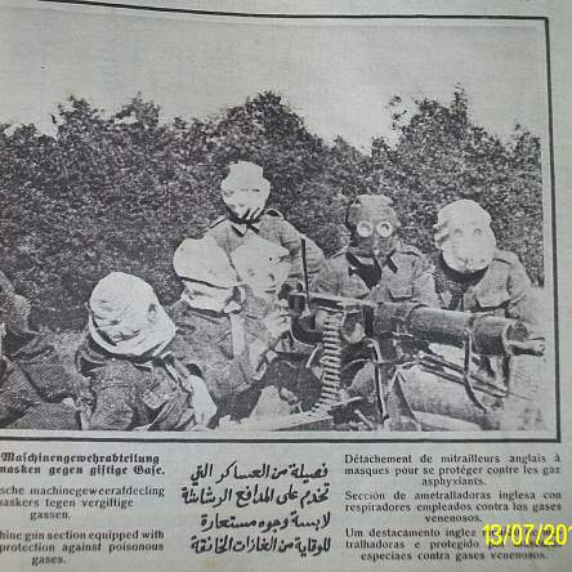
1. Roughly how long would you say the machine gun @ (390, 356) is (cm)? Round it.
Approximately 104 cm.
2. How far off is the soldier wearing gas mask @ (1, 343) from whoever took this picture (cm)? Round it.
320 cm, roughly.
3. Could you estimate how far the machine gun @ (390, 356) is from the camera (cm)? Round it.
About 327 cm.
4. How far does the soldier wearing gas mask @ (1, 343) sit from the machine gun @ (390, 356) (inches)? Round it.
Approximately 51 in.
